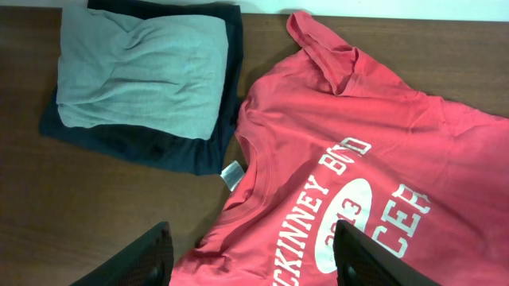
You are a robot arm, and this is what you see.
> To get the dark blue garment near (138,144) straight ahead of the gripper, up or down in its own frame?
It's down.
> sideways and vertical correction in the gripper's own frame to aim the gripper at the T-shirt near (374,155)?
Go 18.2 cm to the right and 11.7 cm down.
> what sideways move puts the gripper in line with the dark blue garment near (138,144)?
Around 16.1 cm to the left.
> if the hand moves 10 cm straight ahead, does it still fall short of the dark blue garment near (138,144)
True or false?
True
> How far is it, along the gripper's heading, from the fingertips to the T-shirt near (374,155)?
Around 27.4 cm to go.
